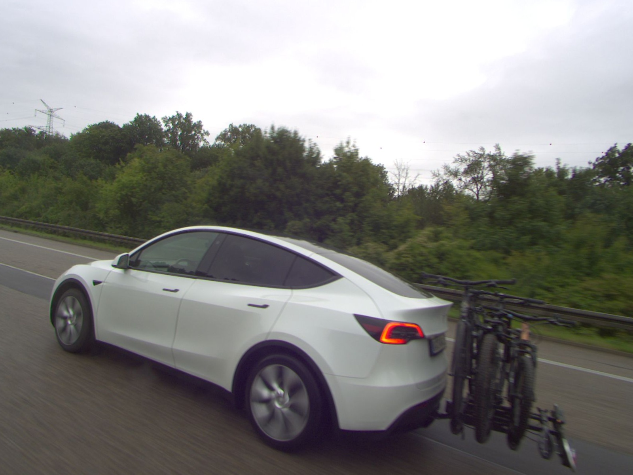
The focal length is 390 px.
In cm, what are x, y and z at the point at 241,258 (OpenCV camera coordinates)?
(-66, 18, 340)

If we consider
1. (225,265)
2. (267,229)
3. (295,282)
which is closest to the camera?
(295,282)

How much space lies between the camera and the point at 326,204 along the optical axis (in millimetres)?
20233

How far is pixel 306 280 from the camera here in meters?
3.05

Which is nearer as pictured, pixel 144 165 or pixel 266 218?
pixel 266 218

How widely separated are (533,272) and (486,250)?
3311 mm

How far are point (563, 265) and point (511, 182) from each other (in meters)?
5.57

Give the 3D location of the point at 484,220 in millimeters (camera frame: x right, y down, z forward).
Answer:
(7895, -763, 18662)

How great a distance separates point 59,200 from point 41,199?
9.45 feet

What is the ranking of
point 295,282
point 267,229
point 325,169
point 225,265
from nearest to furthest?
point 295,282 → point 225,265 → point 267,229 → point 325,169

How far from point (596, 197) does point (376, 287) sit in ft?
118

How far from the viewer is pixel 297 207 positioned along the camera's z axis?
19.9 metres

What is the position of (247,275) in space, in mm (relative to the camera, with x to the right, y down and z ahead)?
(-596, 312, 3315)

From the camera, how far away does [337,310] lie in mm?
2823

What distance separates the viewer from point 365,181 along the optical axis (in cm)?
2081

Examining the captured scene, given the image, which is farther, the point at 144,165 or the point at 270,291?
the point at 144,165

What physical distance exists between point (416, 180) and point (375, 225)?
39321 mm

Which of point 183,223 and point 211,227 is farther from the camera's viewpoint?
point 183,223

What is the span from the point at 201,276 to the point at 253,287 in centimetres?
50

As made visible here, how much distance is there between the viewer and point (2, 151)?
7099 centimetres

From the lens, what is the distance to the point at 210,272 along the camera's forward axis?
339cm

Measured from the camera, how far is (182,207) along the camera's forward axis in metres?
23.3

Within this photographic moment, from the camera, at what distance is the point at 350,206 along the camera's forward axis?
20907mm
